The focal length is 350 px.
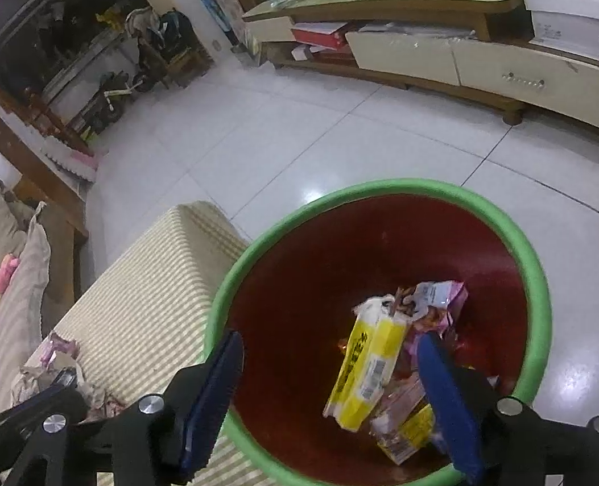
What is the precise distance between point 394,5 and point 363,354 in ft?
3.267

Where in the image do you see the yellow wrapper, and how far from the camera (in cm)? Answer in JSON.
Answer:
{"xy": [374, 362], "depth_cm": 29.5}

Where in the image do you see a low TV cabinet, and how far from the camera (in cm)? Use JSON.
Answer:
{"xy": [442, 21], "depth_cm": 77.5}

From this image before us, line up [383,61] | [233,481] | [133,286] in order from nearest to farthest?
1. [233,481]
2. [133,286]
3. [383,61]

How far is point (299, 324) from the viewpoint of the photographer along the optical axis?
0.338 meters

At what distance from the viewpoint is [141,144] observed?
2.348 metres

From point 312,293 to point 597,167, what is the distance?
0.824 metres

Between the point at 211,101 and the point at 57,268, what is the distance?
1398 mm

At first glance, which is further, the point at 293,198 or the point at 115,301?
the point at 293,198

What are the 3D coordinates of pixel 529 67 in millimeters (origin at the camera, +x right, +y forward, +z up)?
(559, 653, 446)

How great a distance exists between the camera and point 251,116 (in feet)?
5.336

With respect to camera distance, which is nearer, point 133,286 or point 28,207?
point 133,286

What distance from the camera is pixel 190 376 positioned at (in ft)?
0.306

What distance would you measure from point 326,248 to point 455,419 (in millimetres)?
250

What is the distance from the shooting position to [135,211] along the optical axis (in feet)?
5.485

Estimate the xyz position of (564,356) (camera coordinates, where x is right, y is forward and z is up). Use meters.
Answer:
(0.482, 0.484, -0.209)

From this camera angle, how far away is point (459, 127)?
93.5cm

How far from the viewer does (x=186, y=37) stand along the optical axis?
2.489 meters

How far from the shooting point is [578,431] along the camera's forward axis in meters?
0.056
